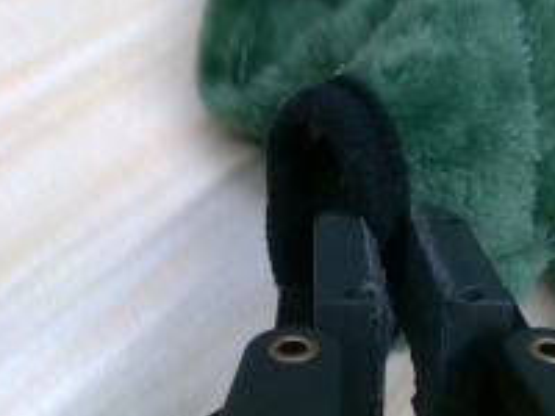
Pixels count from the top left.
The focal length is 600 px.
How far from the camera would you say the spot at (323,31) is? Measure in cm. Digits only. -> 16.1
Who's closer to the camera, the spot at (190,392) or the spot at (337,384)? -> spot at (337,384)
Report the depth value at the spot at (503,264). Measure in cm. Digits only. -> 12.8
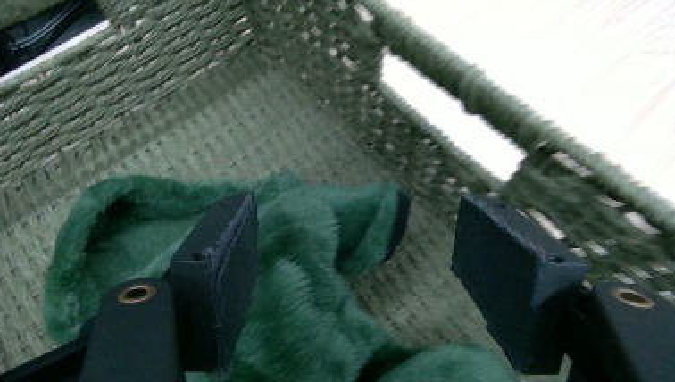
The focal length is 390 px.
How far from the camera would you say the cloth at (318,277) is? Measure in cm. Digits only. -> 16.9
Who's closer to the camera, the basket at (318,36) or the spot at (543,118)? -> spot at (543,118)
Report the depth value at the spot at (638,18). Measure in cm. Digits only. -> 31.7
